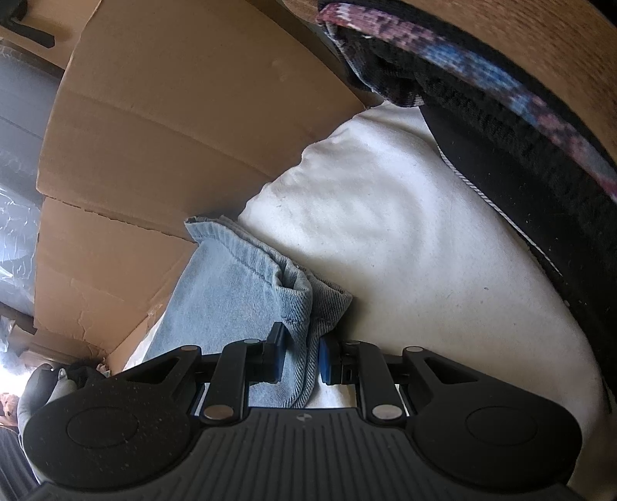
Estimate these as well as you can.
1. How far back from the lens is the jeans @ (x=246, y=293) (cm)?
~17.4cm
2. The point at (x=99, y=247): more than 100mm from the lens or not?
yes
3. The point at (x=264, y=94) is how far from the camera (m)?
~0.176m
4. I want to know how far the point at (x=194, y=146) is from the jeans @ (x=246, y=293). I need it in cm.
~12.1cm
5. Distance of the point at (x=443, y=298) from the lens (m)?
~0.106m
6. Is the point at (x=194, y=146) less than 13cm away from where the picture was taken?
no
